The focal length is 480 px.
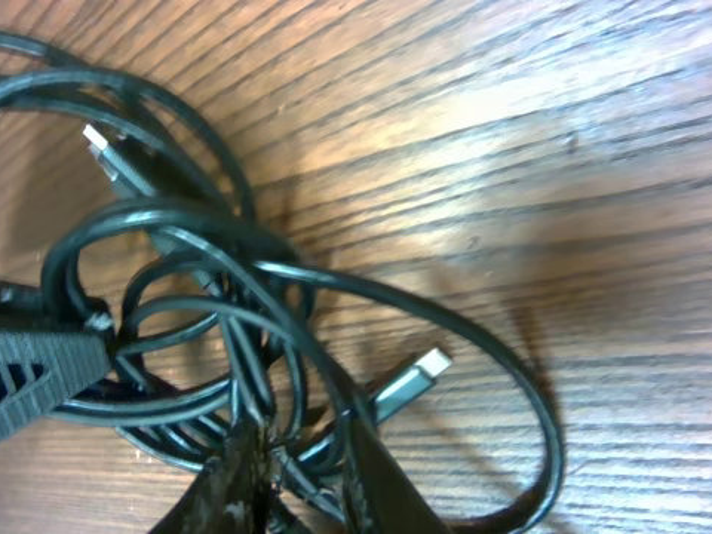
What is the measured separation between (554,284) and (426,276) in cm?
3.1

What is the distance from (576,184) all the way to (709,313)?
0.129 feet

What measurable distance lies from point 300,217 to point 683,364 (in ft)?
0.335

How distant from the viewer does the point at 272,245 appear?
114 mm

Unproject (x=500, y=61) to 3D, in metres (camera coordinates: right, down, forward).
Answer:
(0.035, -0.049, 0.118)

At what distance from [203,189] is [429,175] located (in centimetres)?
5.9

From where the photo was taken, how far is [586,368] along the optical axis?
0.122m

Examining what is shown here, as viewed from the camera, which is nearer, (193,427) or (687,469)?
(687,469)

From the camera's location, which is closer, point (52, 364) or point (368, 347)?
point (52, 364)

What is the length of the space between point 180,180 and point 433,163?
0.216 feet

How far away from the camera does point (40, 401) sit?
116 millimetres

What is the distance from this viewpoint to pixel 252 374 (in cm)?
12.3

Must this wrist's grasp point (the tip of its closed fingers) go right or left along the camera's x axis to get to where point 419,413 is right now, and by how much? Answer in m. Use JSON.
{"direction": "right", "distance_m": 0.026}

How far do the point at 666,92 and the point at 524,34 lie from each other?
0.033 meters

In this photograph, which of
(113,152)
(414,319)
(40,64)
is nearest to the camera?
(113,152)

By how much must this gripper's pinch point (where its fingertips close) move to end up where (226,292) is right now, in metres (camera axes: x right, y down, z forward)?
(-0.024, -0.028, 0.024)

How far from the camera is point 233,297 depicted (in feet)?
0.389

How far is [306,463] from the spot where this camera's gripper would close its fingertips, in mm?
51

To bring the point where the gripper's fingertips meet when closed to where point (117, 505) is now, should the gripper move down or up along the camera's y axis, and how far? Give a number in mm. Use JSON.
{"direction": "down", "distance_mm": 69}

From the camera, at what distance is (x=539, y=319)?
124 millimetres

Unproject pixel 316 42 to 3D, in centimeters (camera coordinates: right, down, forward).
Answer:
(-1.1, -6.4, 13.5)

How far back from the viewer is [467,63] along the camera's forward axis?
0.121 meters

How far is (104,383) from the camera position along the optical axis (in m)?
0.135

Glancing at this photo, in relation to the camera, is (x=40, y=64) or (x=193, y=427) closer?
(x=193, y=427)

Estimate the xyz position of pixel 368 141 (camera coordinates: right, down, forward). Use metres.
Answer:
(0.003, -0.035, 0.134)

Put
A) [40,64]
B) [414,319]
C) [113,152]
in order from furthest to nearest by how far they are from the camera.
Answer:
[40,64] → [414,319] → [113,152]

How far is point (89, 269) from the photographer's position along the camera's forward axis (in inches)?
7.27
